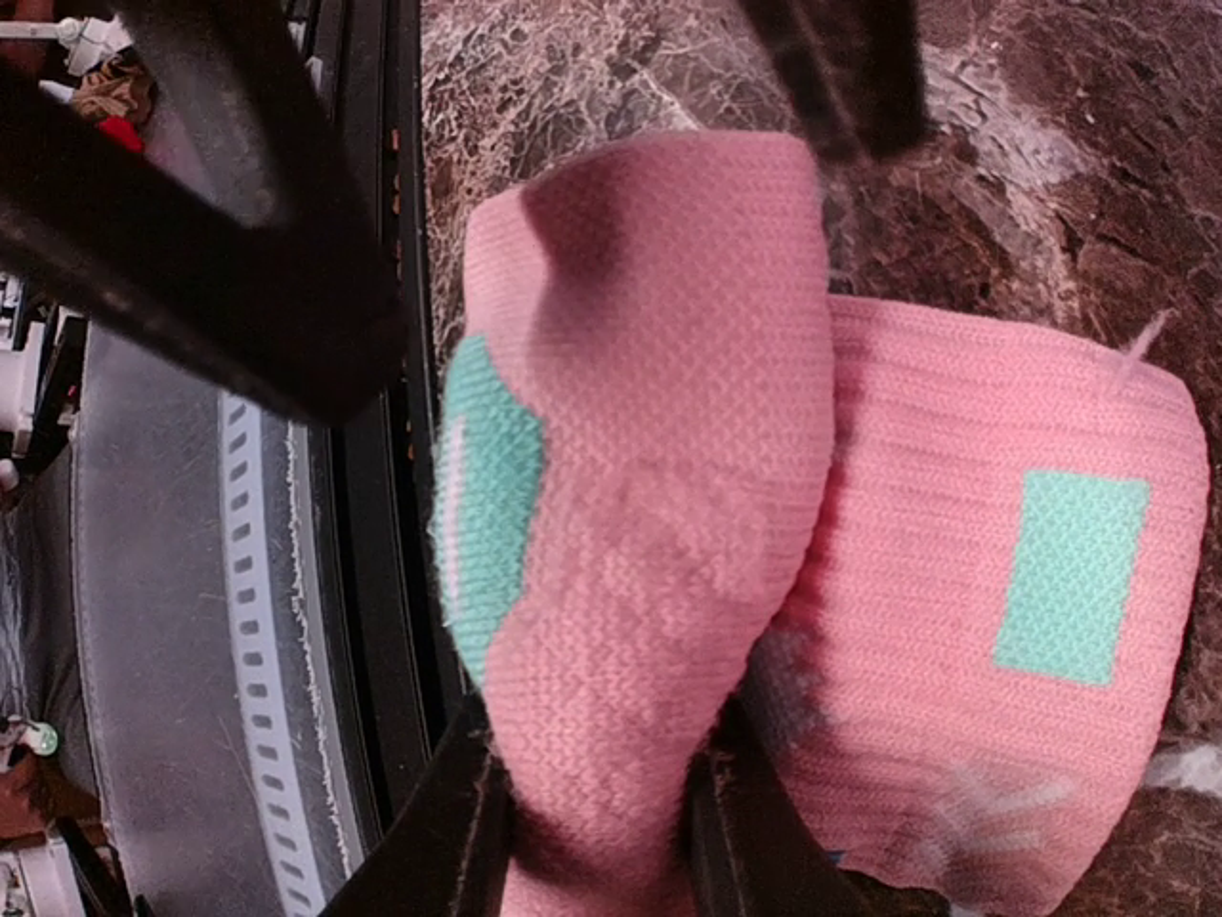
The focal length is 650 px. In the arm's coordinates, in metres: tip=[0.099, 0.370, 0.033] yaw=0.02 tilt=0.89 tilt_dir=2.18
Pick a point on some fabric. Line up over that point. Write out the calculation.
Fabric: at (957, 688)
Spot straight below the gripper: (600, 693)
Error right in the image ≈ 0.043 m
Error up in the image ≈ 0.001 m
Image right, in the arm's axes = (cos(yaw), sin(yaw)) = (cos(0.02), sin(0.02)) = (1.000, 0.020)
Image up, in the arm's axes = (-sin(yaw), cos(yaw)) = (-0.020, 1.000)
Move = error right × image right + error up × image up = 0.043 × (1.000, 0.020) + 0.001 × (-0.020, 1.000) = (0.043, 0.002) m
Goal = tip + move = (0.099, 0.370) + (0.043, 0.002) = (0.142, 0.372) m
Length of the move = √(0.043² + 0.002²) = 0.043 m
Lined up before moving (within 0.02 m)? 0.043 ≥ 0.02, so no
